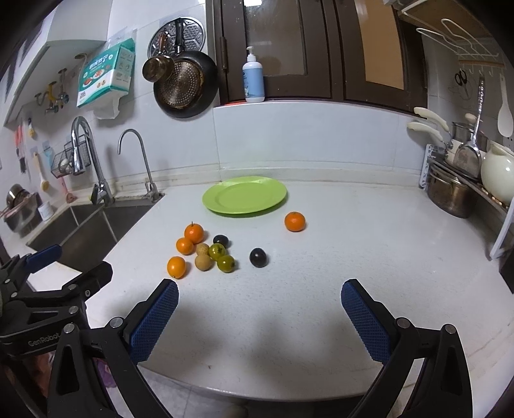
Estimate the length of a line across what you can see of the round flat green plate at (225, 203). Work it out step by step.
True span ≈ 21.7 cm
Opposite edges: (202, 201), (286, 189)
Apparent span = √((286 - 202)² + (201 - 189)²) = 85 px
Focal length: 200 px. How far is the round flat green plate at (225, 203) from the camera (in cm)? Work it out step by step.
Distance = focal length · true span / apparent span = 200 · 21.7 / 85 = 51.1 cm
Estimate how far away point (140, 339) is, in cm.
6.1
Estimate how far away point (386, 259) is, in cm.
29.2
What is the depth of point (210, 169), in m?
0.623
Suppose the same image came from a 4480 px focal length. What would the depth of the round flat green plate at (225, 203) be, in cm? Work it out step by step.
Distance = focal length · true span / apparent span = 4480 · 21.7 / 85 = 1143.7 cm
